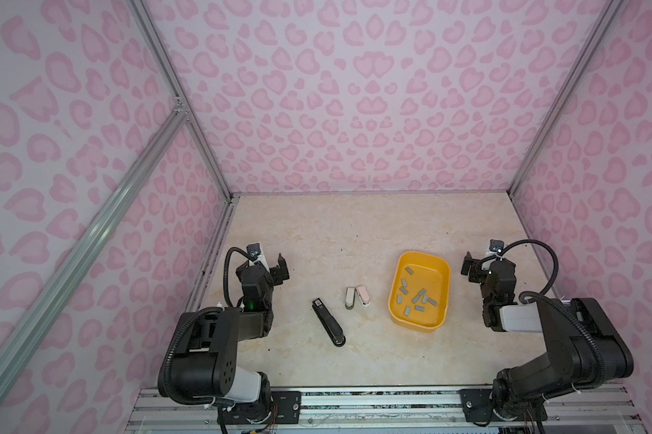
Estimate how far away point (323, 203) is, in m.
1.206
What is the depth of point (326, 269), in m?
1.016
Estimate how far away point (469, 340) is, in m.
0.858
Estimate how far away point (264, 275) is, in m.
0.727
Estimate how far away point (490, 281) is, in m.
0.748
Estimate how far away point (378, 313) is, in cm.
91.2
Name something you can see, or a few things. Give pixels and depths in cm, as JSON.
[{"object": "black stapler", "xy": [332, 327], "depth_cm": 84.8}]
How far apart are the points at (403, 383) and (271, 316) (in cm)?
39.1
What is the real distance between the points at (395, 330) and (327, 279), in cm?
27.1
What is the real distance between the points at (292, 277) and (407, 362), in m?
0.441
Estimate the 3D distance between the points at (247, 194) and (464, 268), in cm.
89.8
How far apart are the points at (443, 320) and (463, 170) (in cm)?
62.6
